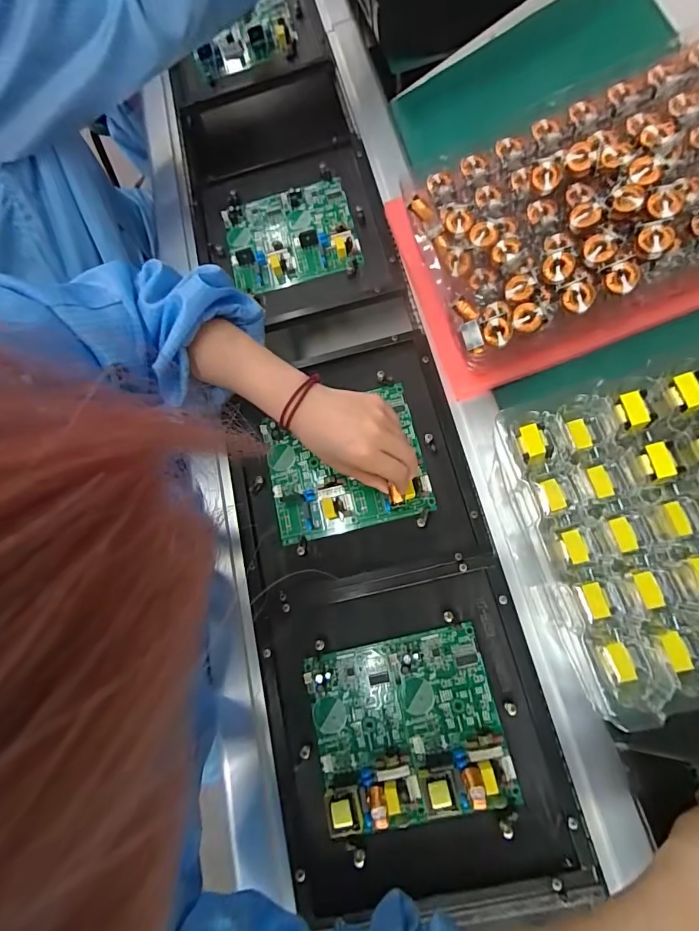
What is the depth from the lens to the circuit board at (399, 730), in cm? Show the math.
Opposite edges: (317, 748), (500, 716)
Physical span across the line of sight ≈ 16.2 cm
Span in pixels = sqrt((500 - 317)^2 + (748 - 716)^2) = 186 px
Focal length ≈ 430 px
Depth = focal length * physical span / span in pixels = 430 * 16.2 / 186 = 37.5 cm
